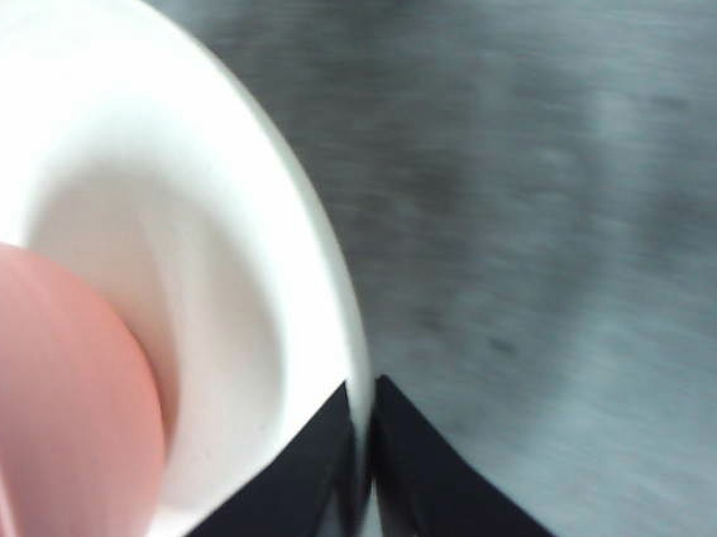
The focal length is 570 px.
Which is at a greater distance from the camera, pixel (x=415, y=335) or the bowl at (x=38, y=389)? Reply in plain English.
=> That's pixel (x=415, y=335).
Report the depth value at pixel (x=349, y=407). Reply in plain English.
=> 0.106 metres from the camera.
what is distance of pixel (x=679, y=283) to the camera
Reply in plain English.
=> The camera is 0.157 metres from pixel (x=679, y=283).
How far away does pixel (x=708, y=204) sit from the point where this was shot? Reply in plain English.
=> Its depth is about 0.154 metres.
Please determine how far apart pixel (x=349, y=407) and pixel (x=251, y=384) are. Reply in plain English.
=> 0.042 metres or so.
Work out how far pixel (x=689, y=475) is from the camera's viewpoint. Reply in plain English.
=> The depth is 0.154 metres.
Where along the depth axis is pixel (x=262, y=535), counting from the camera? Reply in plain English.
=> Approximately 0.070 metres.
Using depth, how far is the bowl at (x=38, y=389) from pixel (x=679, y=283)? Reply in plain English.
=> Close to 0.163 metres.
